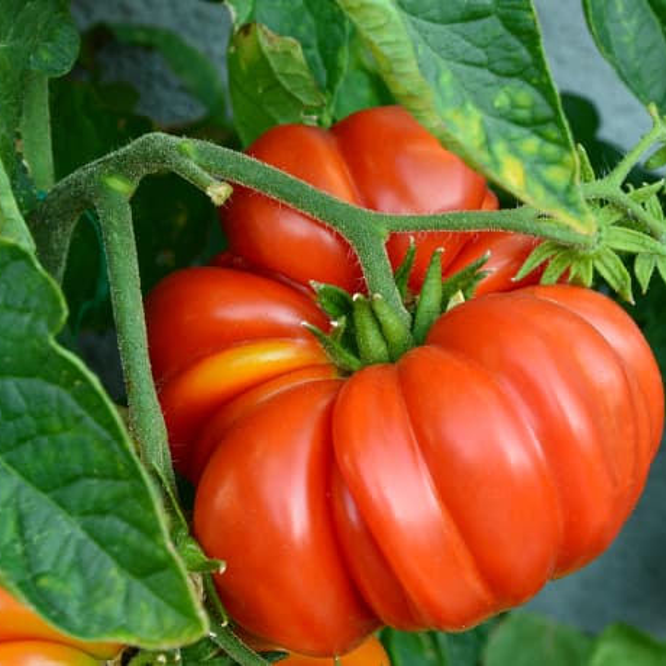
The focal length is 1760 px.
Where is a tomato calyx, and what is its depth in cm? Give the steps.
Pixel: (382, 322)
Endpoints: (322, 345), (487, 259)
Size in pixels = √((487 − 322)² + (345 − 259)²) = 186 px
True size ≈ 4.0 cm
Depth = focal length × true size / size in pixels = 1760 × 4.0 / 186 = 37.8 cm
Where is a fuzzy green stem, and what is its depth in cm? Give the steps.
Pixel: (133, 325)
Endpoints: (110, 174), (168, 492)
Size in pixels = √((168 − 110)² + (492 − 174)²) = 323 px
True size ≈ 6.9 cm
Depth = focal length × true size / size in pixels = 1760 × 6.9 / 323 = 37.6 cm
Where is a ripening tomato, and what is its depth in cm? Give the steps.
Pixel: (400, 455)
Endpoints: (178, 455), (656, 446)
Size in pixels = √((656 − 178)² + (455 − 446)²) = 478 px
True size ≈ 9.8 cm
Depth = focal length × true size / size in pixels = 1760 × 9.8 / 478 = 36.1 cm
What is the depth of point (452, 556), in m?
0.356
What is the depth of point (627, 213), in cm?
39.3
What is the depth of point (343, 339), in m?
0.389
